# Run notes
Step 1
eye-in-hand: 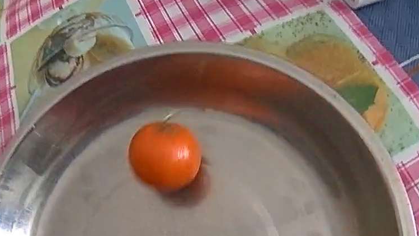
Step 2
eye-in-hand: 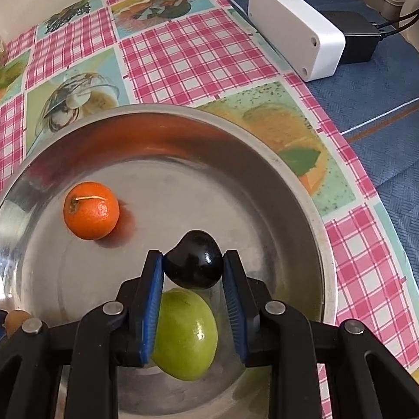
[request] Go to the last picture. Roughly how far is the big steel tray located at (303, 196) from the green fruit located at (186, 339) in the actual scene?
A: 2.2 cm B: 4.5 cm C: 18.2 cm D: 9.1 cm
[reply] D
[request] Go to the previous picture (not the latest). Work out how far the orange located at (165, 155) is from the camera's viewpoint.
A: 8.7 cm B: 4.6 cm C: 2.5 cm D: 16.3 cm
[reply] D
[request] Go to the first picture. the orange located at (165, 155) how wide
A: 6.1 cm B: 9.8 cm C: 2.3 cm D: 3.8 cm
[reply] D
